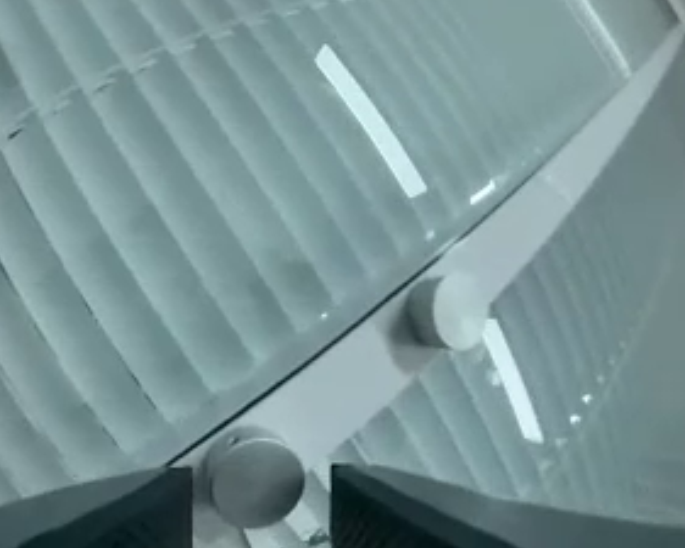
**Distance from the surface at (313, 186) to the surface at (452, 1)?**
21.9 cm.

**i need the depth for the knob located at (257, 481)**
9.7 cm.

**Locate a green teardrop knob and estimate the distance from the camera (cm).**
Not in frame.

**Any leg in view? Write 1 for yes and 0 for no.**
0

